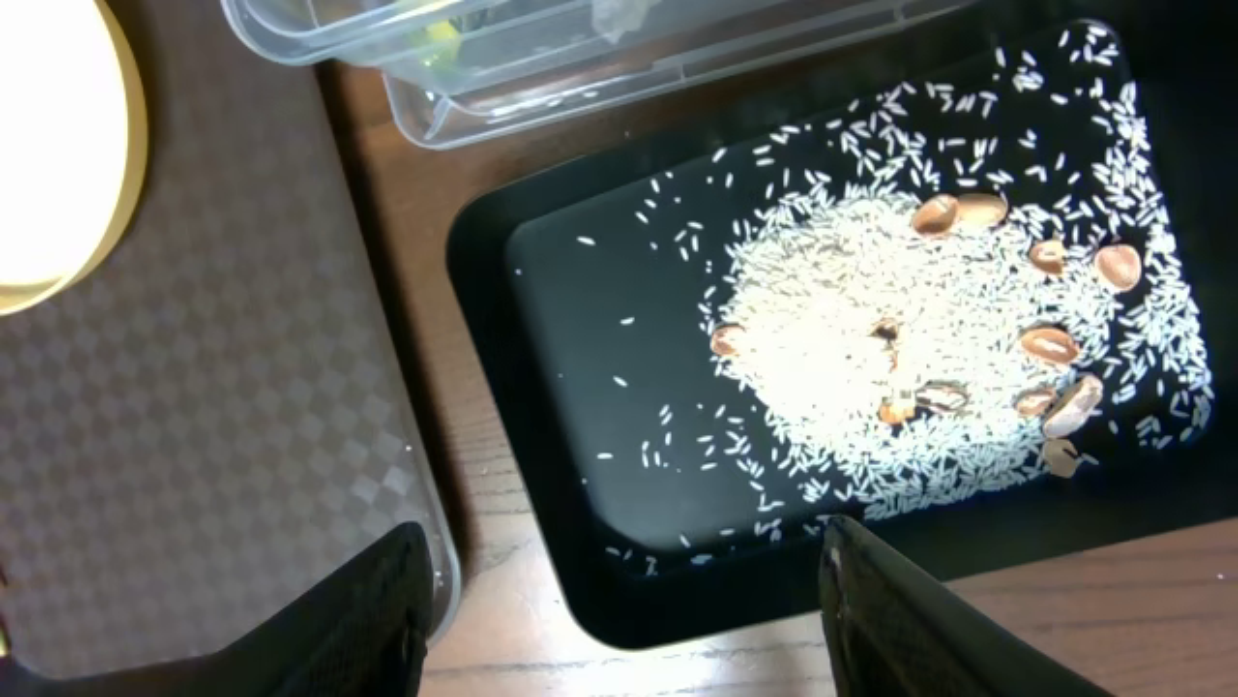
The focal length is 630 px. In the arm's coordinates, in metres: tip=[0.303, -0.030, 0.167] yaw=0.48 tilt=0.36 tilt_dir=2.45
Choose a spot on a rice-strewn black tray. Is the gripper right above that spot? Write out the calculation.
Rice-strewn black tray: at (587, 370)
Where the gripper would land: (675, 388)
Error right in the picture ~ -0.038 m
Error up in the picture ~ 0.006 m
Picture right, in the arm's axes = (cos(yaw), sin(yaw)) = (cos(0.48), sin(0.48)) = (0.887, 0.462)
Picture up, in the arm's axes = (-sin(yaw), cos(yaw)) = (-0.462, 0.887)
Move = error right * picture right + error up * picture up = -0.038 * (0.887, 0.462) + 0.006 * (-0.462, 0.887) = (-0.036, -0.012) m
Target = tip + move = (0.303, -0.030) + (-0.036, -0.012) = (0.267, -0.042) m
Length of the move = sqrt((-0.036)**2 + (-0.012)**2) = 0.038 m
Lined up (within 0.02 m)? 0.038 >= 0.02, so no
